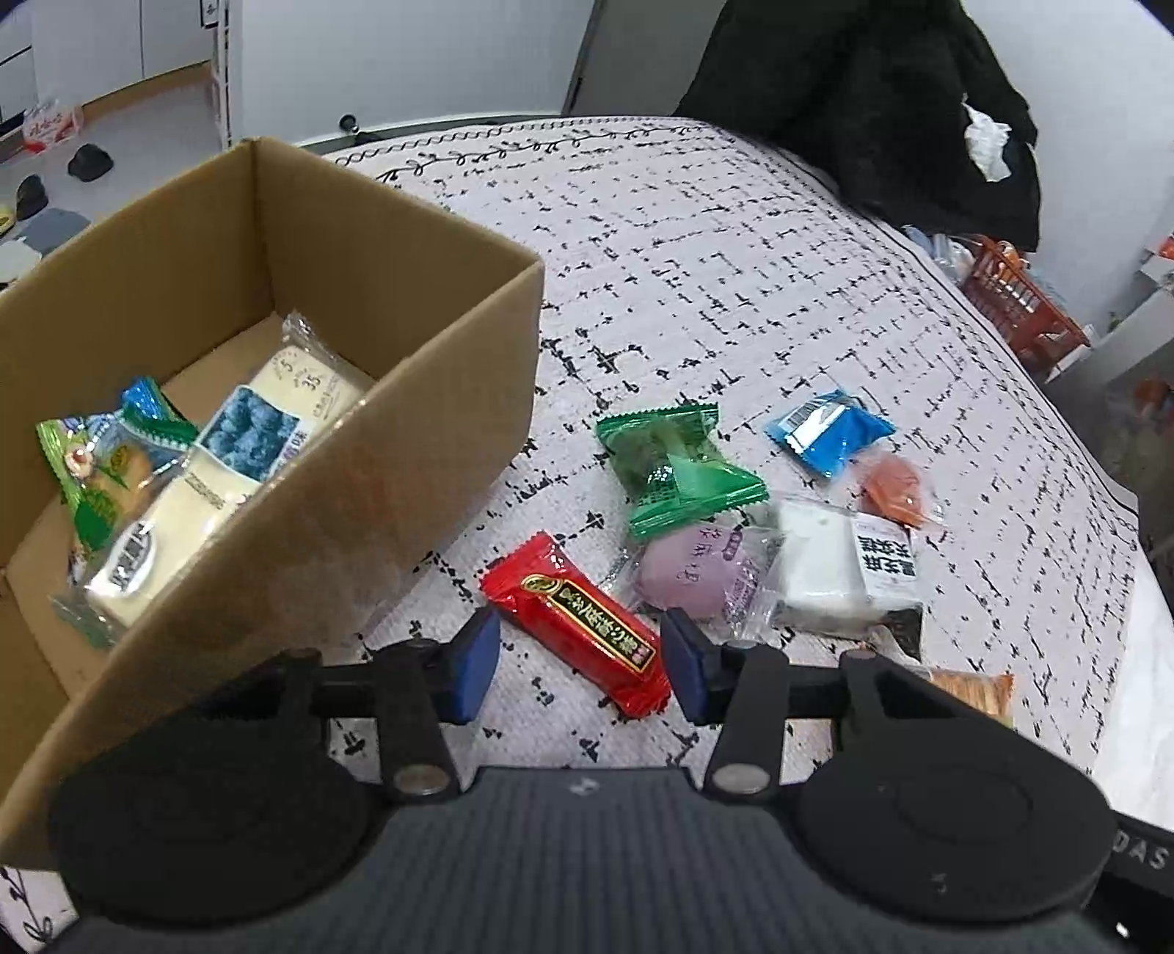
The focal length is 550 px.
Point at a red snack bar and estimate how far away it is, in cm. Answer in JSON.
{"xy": [577, 624], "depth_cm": 16.5}
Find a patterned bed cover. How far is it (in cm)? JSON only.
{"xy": [734, 257], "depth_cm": 33.2}
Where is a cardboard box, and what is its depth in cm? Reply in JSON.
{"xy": [412, 470], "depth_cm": 12.7}
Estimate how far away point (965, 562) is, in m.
0.235
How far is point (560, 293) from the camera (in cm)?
27.4
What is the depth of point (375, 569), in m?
0.136
